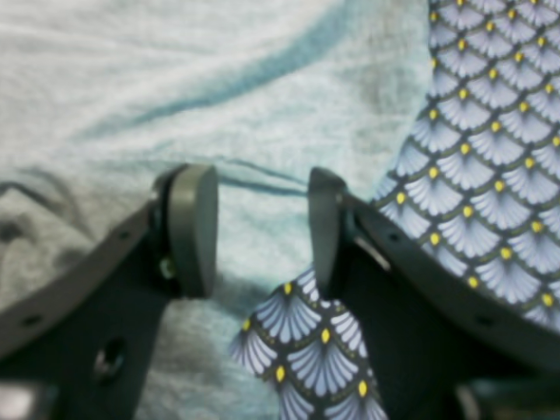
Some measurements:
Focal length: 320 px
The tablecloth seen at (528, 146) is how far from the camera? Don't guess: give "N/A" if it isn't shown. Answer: 20.8cm
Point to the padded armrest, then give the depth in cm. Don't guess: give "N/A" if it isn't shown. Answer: N/A
